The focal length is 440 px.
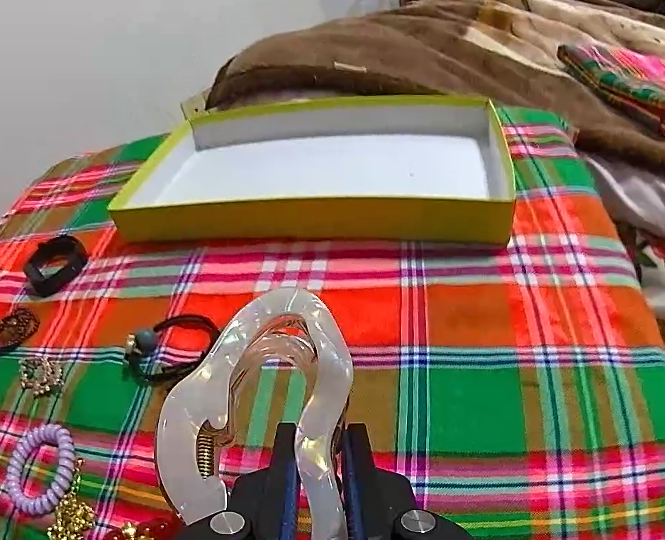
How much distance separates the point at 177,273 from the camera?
0.273 m

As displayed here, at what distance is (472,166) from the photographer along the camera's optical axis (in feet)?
1.026

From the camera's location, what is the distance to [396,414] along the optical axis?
18.2 cm

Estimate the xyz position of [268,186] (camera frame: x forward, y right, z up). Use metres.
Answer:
(0.329, -0.048, 0.065)

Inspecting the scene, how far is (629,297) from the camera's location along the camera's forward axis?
0.203 meters

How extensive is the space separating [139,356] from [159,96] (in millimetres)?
1081

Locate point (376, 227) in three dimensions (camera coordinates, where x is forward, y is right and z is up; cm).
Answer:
(25.7, 2.6, 2.6)

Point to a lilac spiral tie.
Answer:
(40,470)

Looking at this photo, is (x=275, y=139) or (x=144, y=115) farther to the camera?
(x=144, y=115)

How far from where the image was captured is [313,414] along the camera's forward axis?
10.0cm

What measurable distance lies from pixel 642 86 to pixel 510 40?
24.7 centimetres

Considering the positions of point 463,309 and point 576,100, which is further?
point 576,100

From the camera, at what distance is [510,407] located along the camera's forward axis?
0.574 feet

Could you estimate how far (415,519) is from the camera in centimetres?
7.2

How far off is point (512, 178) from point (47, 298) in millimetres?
336

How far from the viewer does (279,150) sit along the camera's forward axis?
37.4 cm

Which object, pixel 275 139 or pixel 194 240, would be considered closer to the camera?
pixel 194 240

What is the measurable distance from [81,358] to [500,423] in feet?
0.780
